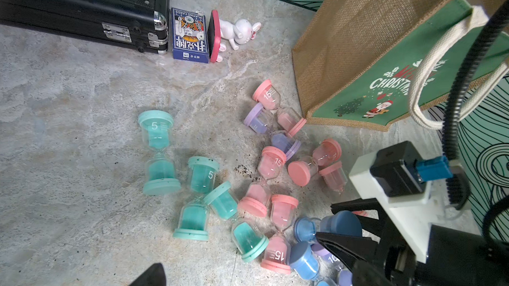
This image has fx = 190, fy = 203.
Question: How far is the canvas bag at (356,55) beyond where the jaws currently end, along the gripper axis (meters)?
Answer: Approx. 0.255 m.

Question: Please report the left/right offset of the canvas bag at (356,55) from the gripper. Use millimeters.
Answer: 147 mm to the right.

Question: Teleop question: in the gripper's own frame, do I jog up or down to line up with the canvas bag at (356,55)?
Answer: Up.

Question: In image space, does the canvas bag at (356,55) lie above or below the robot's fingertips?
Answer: Above.

